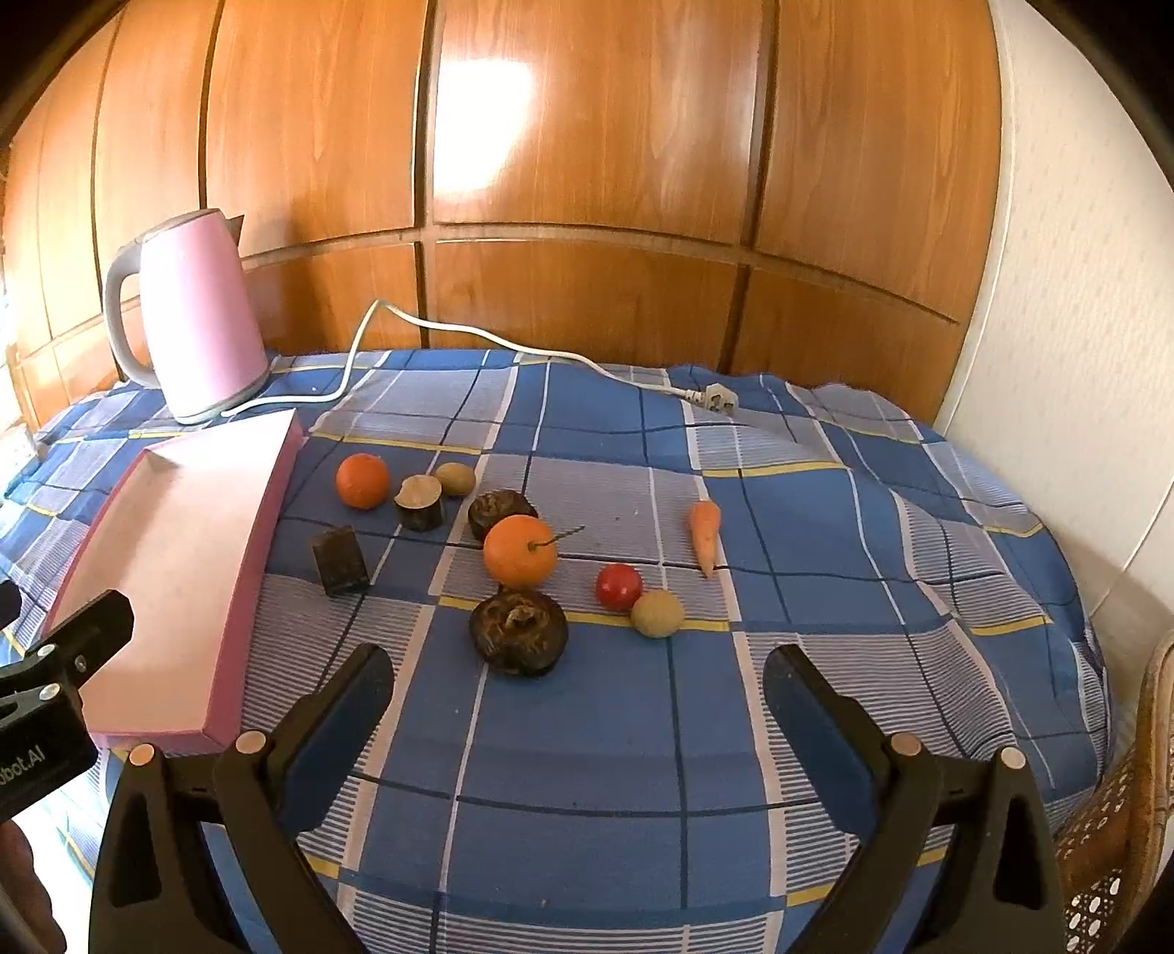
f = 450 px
**Question:** In this picture, how far from the camera is the carrot? (in cm)
**Answer:** 29.4 centimetres

**Question:** closest to cam between the dark round fruit located at (519,627) and the red tomato?
**Answer:** the dark round fruit

**Question:** distance camera the yellowish ball located at (658,614)
(in cm)
**Answer:** 22.4 centimetres

**Question:** Hey, how wide's the yellowish ball located at (658,614)? (in cm)
**Answer:** 2.6 centimetres

**Question:** Planning a pinch grasp on the dark round fruit located at (519,627): how wide is it? (in cm)
**Answer:** 4.7 centimetres

**Question:** Quick check: width of the red tomato? (in cm)
**Answer:** 2.5 centimetres

